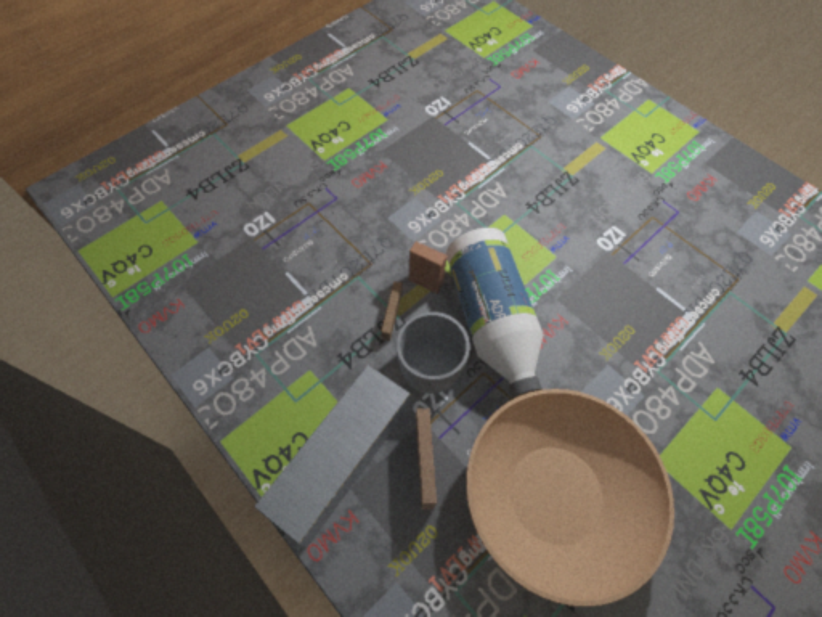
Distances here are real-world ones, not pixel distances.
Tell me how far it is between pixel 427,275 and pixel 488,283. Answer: 3.0 in
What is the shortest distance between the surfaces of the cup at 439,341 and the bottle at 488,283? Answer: 0.4 in
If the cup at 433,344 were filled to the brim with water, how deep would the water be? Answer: 2.1 in
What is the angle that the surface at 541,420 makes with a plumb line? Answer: 49°
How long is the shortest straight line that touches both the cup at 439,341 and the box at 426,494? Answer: 1.0 in
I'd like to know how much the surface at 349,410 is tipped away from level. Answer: 0°
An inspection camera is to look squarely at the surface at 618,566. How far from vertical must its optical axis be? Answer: 46°
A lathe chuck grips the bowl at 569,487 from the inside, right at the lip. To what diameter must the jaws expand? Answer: 6.8 in
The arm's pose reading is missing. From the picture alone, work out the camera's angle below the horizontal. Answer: 63°
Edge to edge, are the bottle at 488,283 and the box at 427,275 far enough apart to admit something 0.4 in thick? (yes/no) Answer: No
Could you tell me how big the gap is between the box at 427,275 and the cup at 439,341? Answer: 2.0 in
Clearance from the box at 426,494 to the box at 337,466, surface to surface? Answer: 0.5 in
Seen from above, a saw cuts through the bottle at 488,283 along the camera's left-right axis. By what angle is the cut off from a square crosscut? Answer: 15°
